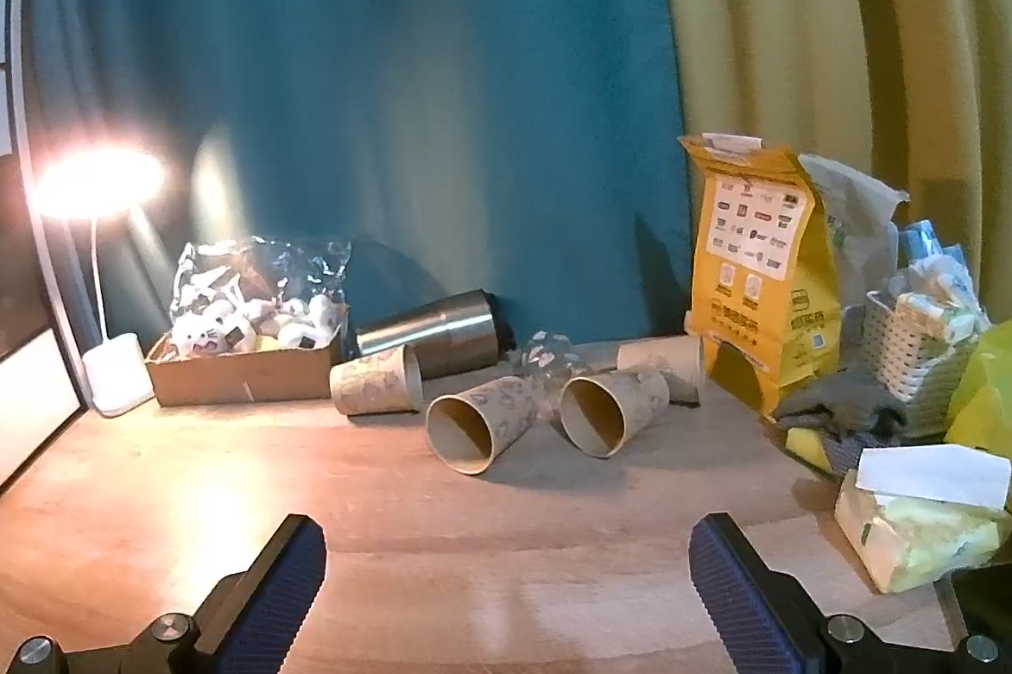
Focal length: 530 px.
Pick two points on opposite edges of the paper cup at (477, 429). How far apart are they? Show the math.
Actual size ~ 9.7 cm
Edges: (431, 444), (536, 410)
Size in pixels = sqrt((536 - 431)**2 + (444 - 410)**2) = 110 px
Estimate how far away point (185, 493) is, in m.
0.427
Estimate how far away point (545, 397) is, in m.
0.481
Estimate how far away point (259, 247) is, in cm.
58.4
